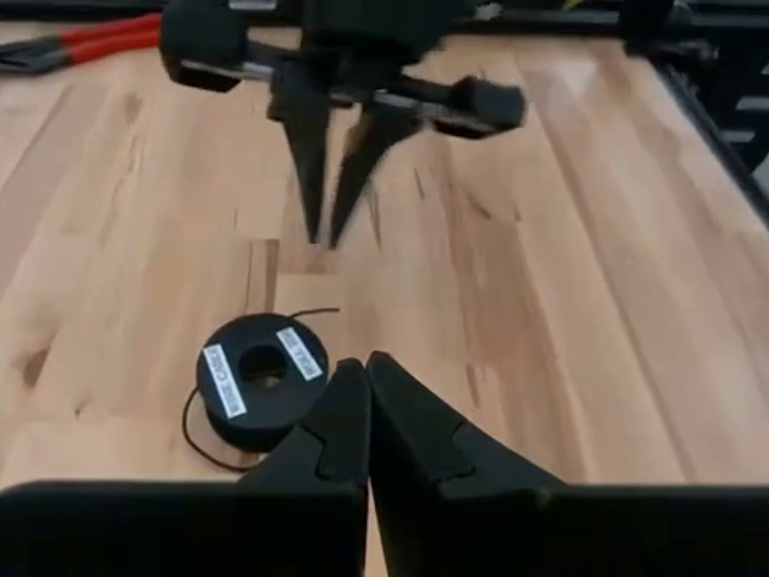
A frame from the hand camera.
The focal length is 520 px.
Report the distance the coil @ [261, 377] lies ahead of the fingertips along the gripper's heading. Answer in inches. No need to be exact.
Estimated 6 inches.
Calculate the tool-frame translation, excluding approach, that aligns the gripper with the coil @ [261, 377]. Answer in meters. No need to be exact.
Go 0.04 meters left and 0.08 meters down.
